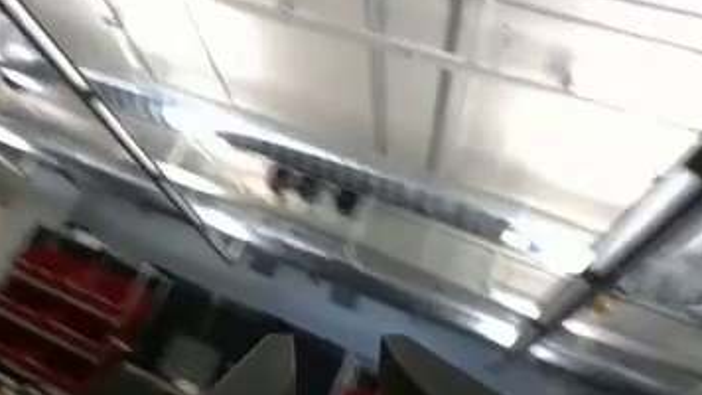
(1) Please tell me the depth of the point at x=373, y=26 as seen from the camera. Use cm. Just the number.
Solution: 341
(2) Please tell me the depth of the point at x=292, y=103 as seen from the camera. Use cm. Just the number.
Solution: 439
(3) Please tell me the depth of the point at x=178, y=249 as seen from the camera. Use cm. Just the number.
Solution: 528
